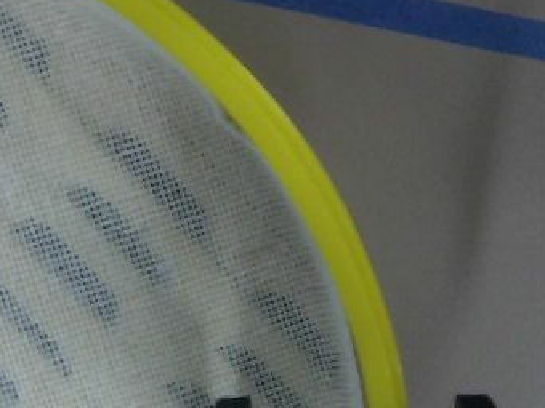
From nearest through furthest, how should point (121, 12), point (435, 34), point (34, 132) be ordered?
point (121, 12), point (34, 132), point (435, 34)

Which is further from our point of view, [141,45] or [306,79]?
[306,79]

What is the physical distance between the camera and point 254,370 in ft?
0.563

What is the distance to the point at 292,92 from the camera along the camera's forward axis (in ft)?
0.608

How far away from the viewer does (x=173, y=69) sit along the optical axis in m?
0.154

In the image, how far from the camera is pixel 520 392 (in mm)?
196

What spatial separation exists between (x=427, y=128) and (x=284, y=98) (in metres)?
0.037

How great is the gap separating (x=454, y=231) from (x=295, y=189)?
0.068 meters

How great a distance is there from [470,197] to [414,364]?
46mm

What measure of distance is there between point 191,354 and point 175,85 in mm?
62

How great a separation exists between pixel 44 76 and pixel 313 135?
6.6 centimetres

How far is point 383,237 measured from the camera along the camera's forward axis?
0.623 feet

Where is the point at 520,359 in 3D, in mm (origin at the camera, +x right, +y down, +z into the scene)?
(65, 41, 195)

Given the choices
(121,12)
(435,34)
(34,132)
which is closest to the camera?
(121,12)

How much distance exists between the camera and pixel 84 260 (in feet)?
0.543

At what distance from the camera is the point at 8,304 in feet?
0.546

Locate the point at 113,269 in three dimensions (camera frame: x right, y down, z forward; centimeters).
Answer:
(-3.5, 1.4, 16.6)

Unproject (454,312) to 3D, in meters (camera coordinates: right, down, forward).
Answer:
(0.047, 0.028, 0.193)

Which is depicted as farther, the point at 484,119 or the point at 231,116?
the point at 484,119

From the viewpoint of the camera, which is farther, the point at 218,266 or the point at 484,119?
the point at 484,119

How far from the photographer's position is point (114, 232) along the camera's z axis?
16.4 centimetres

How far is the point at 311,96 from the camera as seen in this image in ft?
0.609
